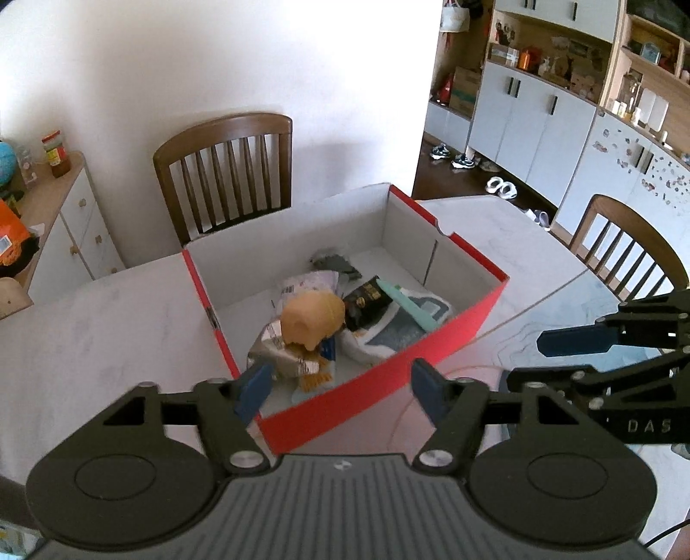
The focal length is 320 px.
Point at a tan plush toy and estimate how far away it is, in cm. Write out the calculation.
Pixel: (312, 315)
Edges: (283, 339), (337, 296)
Apparent size = √((337 − 283)² + (339 − 296)²) = 69 px
Physical size ≈ 6.6 cm
Distance from the camera = focal length × physical size / apparent size = 320 × 6.6 / 69 = 30.6 cm
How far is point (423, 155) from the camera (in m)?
2.629
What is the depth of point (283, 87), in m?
0.893
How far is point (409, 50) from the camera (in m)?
0.951
